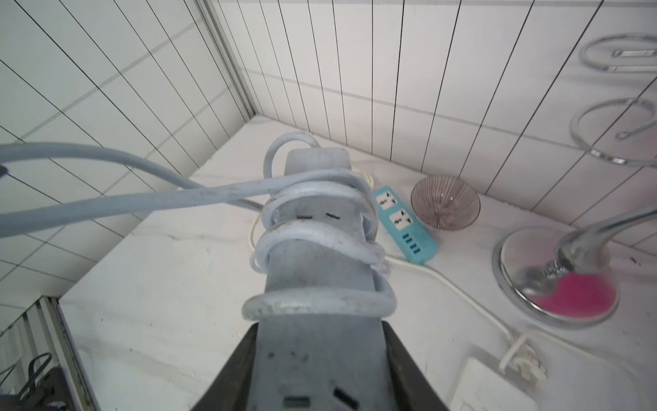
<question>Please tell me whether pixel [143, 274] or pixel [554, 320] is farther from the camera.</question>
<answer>Pixel [143, 274].</answer>
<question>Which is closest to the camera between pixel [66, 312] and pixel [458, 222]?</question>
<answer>Pixel [458, 222].</answer>
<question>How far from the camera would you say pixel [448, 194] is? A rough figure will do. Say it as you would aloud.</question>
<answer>Four hundred fifty-one millimetres.</answer>
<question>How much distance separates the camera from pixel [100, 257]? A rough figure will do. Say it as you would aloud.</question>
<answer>Six hundred nineteen millimetres.</answer>
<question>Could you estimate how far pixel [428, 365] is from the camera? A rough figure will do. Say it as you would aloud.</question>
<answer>Three hundred forty-five millimetres.</answer>
